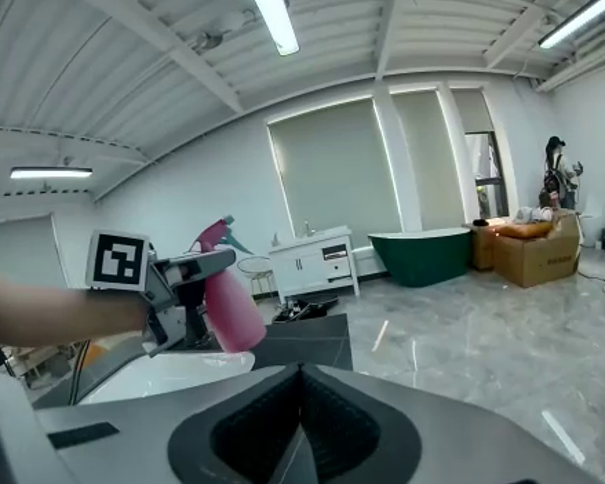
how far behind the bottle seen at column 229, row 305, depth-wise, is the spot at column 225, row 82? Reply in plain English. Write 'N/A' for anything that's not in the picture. That's about 187 cm.
